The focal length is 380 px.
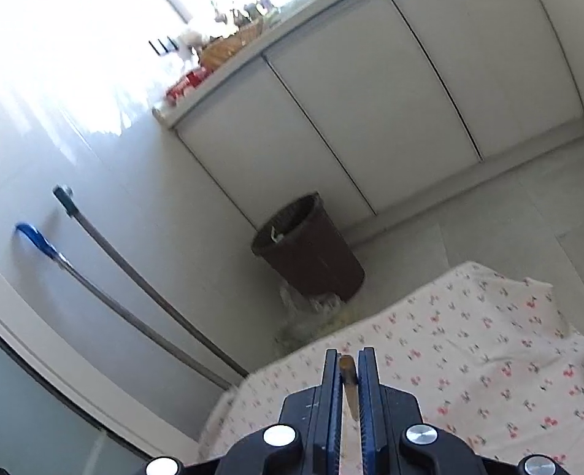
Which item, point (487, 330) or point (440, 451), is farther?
point (487, 330)

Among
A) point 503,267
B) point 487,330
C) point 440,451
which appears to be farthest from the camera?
point 503,267

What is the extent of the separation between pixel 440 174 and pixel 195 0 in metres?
1.425

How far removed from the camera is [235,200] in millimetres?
1339

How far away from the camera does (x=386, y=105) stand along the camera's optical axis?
105.2cm

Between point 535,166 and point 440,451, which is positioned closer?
point 440,451

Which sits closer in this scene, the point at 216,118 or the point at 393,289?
the point at 393,289

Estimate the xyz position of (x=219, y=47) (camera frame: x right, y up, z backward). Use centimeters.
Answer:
(-26.2, 63.6, -114.7)

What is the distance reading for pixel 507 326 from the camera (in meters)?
0.401

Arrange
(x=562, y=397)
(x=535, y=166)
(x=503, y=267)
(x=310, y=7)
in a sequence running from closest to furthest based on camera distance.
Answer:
(x=562, y=397) → (x=503, y=267) → (x=310, y=7) → (x=535, y=166)

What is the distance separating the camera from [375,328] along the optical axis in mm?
568

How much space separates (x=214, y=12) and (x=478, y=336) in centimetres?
173.9

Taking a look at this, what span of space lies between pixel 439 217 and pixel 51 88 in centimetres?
126.0

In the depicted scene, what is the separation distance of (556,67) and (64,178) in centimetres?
137.7

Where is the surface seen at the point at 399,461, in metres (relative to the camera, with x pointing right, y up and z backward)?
(0.022, -0.048, -0.069)

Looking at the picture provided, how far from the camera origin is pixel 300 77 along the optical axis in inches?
41.68

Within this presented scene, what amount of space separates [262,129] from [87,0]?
2.978ft

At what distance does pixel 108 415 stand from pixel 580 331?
87.5 centimetres

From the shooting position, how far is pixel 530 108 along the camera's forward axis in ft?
3.101

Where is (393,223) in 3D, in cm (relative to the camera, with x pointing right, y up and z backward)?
(34.8, 5.2, -127.5)

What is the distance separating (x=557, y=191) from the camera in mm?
879

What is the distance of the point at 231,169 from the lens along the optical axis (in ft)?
4.169

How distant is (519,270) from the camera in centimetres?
78.4
